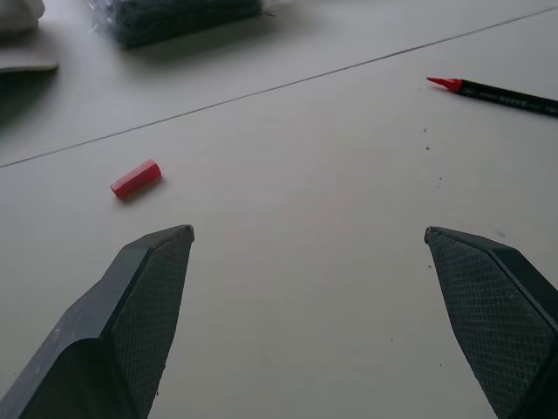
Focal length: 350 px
Which of these is closer to the viewer: the spot at pixel (139, 169) or the spot at pixel (525, 105)?
a. the spot at pixel (525, 105) b. the spot at pixel (139, 169)
b.
Range to the spot at pixel (3, 174)?
a. 355mm b. 232mm
b.
depth from camera for the spot at pixel (443, 174)
a. 235mm b. 111mm
a.
Looking at this photo, what's the depth of the cap seen at (136, 178)?
a. 224mm b. 131mm
a.
How far from the camera would you say the spot at pixel (513, 263) is?
a. 71mm b. 110mm c. 172mm d. 269mm
a.
Need depth of the spot at pixel (458, 257) from the camera.
a. 86mm b. 14mm c. 47mm d. 25mm
a.
